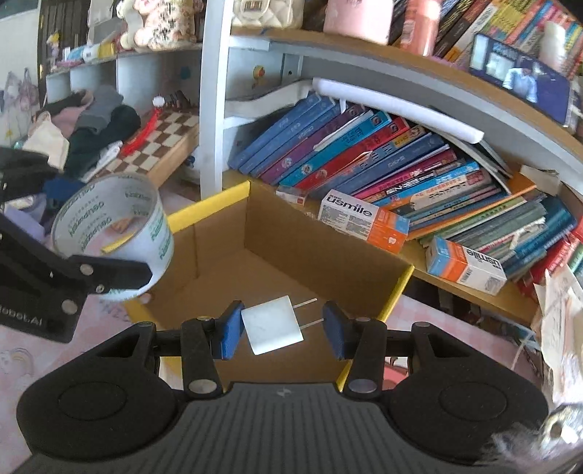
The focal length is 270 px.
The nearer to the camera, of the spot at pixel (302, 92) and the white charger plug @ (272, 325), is the white charger plug @ (272, 325).
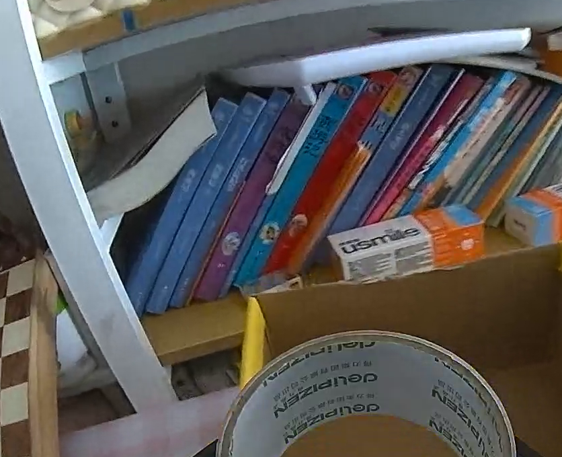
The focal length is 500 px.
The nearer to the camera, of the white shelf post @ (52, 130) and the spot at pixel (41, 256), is the white shelf post @ (52, 130).
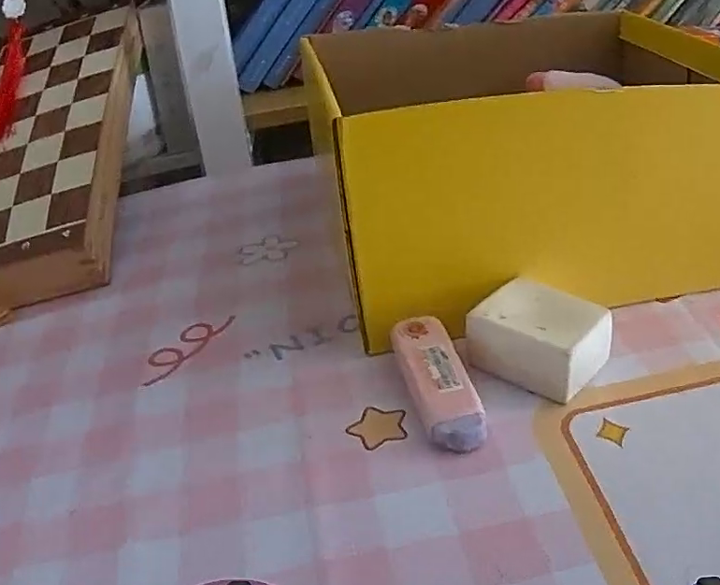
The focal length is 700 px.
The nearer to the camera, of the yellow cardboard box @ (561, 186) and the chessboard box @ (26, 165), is the yellow cardboard box.
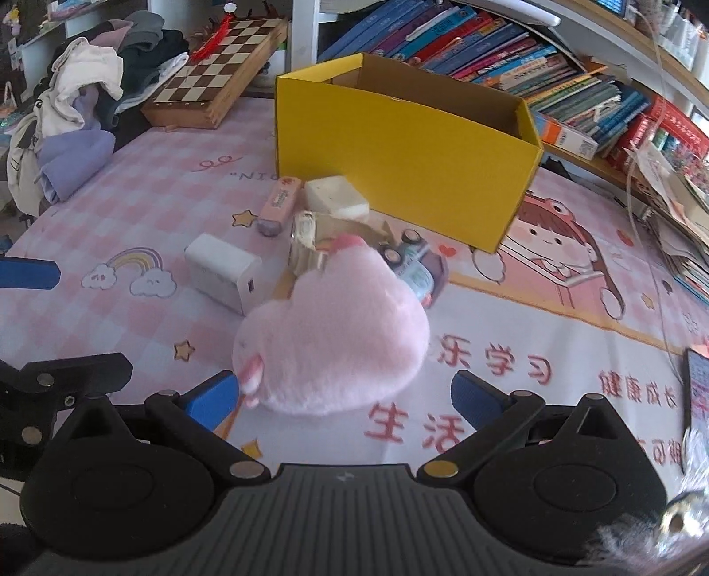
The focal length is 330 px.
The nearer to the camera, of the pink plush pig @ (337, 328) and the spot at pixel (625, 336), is the pink plush pig @ (337, 328).
